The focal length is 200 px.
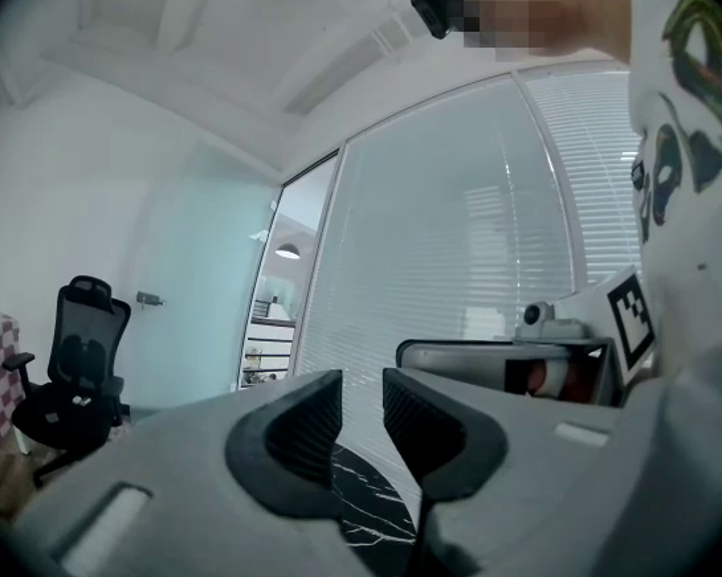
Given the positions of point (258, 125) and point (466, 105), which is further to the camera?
point (258, 125)

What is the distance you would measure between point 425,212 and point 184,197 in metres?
1.856

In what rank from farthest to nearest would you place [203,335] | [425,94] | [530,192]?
[203,335] > [425,94] > [530,192]

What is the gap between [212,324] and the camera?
149.1 centimetres

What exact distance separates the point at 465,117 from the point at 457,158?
0.267m

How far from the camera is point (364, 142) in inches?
43.55

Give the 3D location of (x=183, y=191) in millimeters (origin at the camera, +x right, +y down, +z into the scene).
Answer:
(-1492, -789, 1221)

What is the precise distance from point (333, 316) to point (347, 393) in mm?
350

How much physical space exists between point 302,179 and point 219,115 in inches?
44.99

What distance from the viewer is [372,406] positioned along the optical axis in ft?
2.295

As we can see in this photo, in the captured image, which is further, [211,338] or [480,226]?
[211,338]

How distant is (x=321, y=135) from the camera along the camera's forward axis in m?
1.531

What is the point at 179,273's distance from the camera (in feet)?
4.184

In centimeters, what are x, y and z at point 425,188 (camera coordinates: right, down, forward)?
(27.2, -41.6, 74.9)

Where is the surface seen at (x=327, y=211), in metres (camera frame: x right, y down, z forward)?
(-0.206, -0.479, 1.167)

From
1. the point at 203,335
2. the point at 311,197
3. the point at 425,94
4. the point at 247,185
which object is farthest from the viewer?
the point at 311,197

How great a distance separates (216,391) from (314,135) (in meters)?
2.605

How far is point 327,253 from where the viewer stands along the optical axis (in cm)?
106.6

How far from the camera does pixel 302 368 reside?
0.999 meters

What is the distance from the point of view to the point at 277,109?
179.8cm

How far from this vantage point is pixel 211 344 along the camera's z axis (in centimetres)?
147.3

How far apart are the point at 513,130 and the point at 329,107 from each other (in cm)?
201.6
